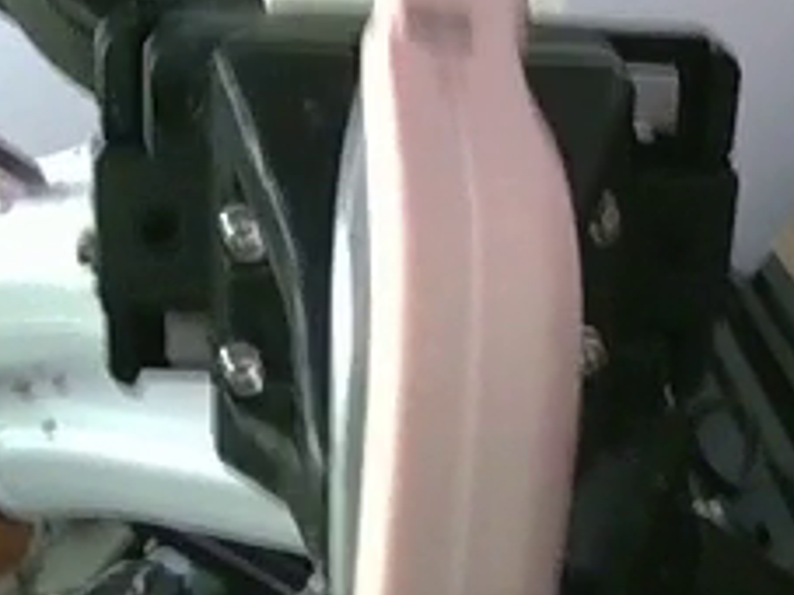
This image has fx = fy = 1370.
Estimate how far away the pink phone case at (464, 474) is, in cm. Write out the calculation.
Real size ~ 1.4 cm
Opposite edges: (361, 471), (571, 478)
Size in pixels = sqrt((571 - 361)**2 + (478 - 471)**2) = 210 px
Distance from the camera = focal length * real size / size in pixels = 1370 * 1.4 / 210 = 9.1 cm
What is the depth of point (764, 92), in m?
0.743
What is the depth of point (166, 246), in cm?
21.7
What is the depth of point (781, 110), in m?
0.745
